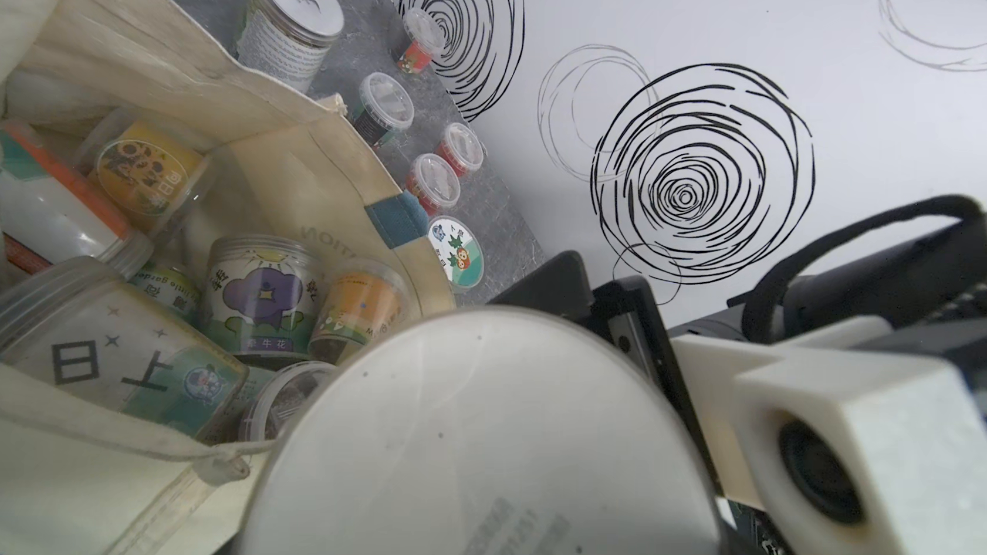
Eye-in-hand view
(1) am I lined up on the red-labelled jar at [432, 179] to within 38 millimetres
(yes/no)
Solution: No
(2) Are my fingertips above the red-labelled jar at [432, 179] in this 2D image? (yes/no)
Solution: No
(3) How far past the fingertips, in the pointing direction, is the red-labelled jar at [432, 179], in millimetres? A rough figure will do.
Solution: 432 millimetres
